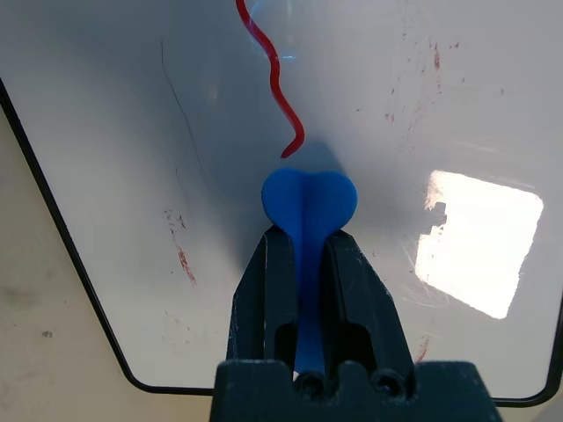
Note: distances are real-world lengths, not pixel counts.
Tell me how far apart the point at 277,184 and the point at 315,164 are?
0.94 inches

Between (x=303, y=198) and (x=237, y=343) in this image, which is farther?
(x=303, y=198)

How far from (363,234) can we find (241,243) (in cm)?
4.9

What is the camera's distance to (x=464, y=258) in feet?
0.448

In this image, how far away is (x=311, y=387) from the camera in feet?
0.208

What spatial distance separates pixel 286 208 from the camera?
0.106m

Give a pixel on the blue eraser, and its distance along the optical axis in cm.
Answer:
(310,198), 10.7 cm

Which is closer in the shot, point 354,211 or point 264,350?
point 264,350

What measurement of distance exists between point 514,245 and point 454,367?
92 millimetres

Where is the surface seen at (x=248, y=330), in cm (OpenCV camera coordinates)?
(-0.6, 2.6, 7.6)

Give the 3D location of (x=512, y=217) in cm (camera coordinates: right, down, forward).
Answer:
(8.8, 0.3, 12.7)

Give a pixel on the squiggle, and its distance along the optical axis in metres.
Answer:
[272,79], 0.113 metres

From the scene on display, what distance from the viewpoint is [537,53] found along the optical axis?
0.105m

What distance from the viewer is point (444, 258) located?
137mm

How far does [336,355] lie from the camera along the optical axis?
0.085 meters

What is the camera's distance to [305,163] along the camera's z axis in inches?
4.91

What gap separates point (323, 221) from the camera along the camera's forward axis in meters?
0.106

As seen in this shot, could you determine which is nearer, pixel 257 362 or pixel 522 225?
pixel 257 362

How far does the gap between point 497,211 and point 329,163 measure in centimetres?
6.5
